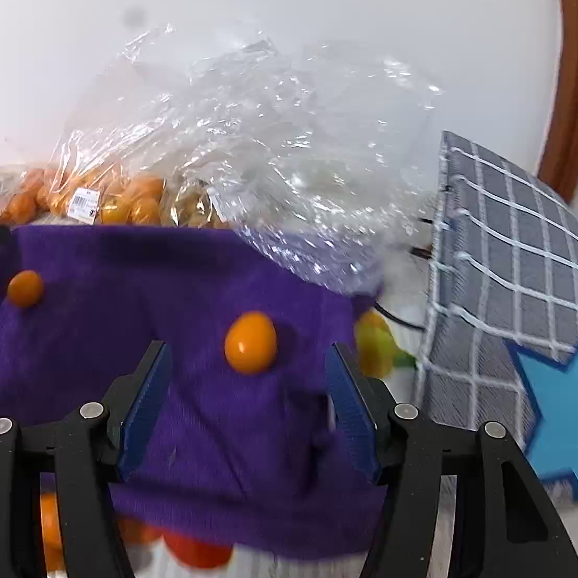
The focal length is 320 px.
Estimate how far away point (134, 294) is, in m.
0.25
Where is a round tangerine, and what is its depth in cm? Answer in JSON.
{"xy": [252, 335], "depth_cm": 18.8}
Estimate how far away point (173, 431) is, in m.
0.17
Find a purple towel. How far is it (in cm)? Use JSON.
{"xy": [246, 462], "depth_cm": 15.1}
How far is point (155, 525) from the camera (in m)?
0.12
